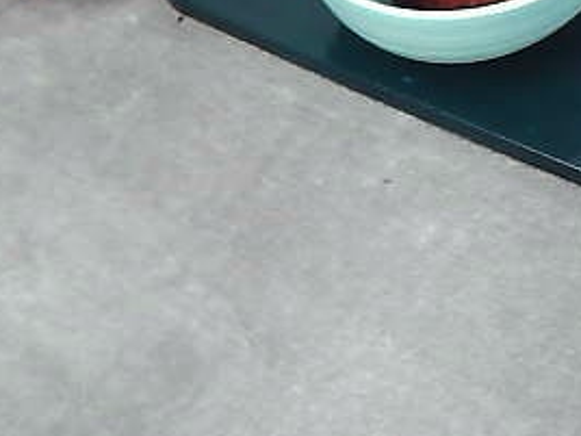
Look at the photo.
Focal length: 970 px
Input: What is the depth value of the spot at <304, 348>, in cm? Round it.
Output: 33
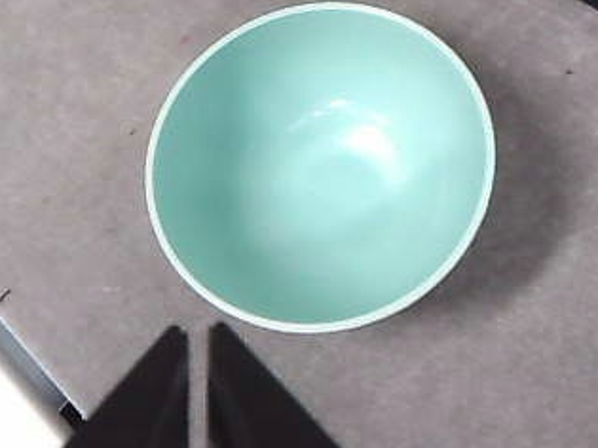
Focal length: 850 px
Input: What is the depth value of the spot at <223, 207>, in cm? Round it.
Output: 34
